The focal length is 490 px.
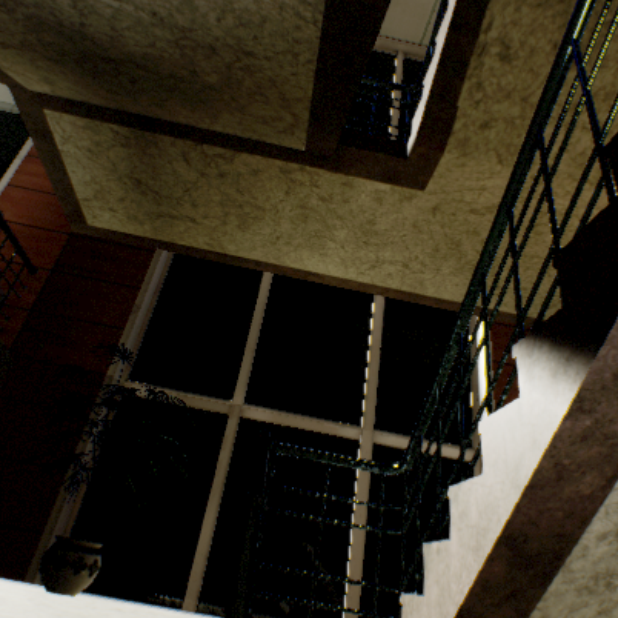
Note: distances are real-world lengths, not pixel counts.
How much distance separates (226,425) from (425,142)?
3.30 meters

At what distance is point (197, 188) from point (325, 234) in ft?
4.40

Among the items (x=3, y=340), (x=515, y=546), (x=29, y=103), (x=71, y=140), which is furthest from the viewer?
(x=3, y=340)

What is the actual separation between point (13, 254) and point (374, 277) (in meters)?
4.03

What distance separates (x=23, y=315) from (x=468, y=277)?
469 centimetres

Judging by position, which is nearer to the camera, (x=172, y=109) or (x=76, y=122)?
(x=172, y=109)

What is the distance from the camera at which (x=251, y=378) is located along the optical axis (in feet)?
17.7

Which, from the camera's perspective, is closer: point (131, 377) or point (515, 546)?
point (515, 546)

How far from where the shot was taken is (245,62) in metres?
2.42

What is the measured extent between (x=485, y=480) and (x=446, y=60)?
3.02 meters

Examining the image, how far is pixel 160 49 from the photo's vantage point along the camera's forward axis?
97.6 inches

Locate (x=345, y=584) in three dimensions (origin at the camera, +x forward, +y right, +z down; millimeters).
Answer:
(4691, 324, 2438)

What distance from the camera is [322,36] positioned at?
199cm

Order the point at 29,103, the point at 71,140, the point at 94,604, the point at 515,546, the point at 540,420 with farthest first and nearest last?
the point at 71,140
the point at 29,103
the point at 94,604
the point at 515,546
the point at 540,420

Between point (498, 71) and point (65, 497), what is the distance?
4987 mm

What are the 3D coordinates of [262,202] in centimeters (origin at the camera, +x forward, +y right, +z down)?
(467, -45, -106)

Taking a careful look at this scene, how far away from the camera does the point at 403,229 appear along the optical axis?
471 cm

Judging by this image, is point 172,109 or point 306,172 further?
point 306,172

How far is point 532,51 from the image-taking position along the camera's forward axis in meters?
3.39

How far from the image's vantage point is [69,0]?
213 centimetres

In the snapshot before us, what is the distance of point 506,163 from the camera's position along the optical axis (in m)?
3.80

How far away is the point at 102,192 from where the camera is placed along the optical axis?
4.93 metres

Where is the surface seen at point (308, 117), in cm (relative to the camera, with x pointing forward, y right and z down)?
(308, -1, -125)
